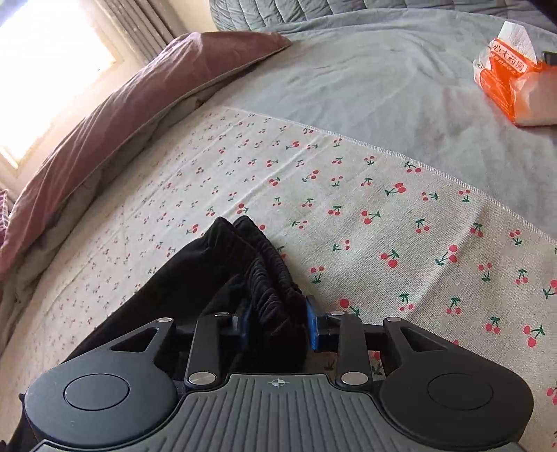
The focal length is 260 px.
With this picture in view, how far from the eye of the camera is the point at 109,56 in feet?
4.862

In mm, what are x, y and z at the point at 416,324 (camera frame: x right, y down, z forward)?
(77, 47, 127)

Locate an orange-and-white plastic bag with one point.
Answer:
[511,90]

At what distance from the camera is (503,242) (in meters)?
0.125

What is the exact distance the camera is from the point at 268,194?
0.821 feet

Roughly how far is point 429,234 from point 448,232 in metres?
0.015

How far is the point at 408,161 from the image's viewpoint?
200mm

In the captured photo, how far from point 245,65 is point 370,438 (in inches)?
31.03

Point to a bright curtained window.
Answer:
(52, 52)

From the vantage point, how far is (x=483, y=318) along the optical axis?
108 millimetres

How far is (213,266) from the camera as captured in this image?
0.546 feet

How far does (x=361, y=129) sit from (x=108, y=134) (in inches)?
23.74

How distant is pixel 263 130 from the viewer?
339 millimetres

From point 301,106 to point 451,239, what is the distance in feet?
0.953

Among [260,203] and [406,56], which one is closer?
[260,203]

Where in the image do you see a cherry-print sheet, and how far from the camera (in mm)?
[383,215], 181 mm

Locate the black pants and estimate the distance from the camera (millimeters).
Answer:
(209, 274), 166 millimeters

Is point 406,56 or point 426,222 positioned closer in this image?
point 426,222

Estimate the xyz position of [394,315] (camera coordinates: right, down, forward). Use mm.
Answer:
(67, 43, 137)

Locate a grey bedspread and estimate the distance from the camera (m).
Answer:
[365, 77], 0.332 m

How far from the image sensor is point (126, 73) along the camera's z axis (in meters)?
1.633

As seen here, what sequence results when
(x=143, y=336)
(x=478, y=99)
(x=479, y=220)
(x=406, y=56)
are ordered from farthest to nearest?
1. (x=406, y=56)
2. (x=478, y=99)
3. (x=479, y=220)
4. (x=143, y=336)
